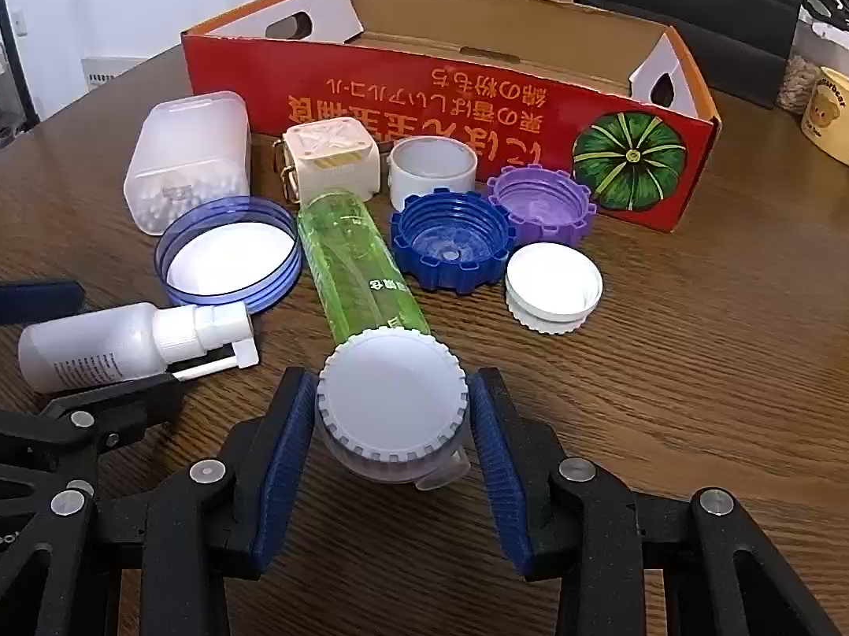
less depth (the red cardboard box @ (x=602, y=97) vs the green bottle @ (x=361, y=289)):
green bottle
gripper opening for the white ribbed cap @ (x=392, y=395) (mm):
35
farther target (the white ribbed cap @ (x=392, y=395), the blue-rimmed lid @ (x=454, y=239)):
blue-rimmed lid
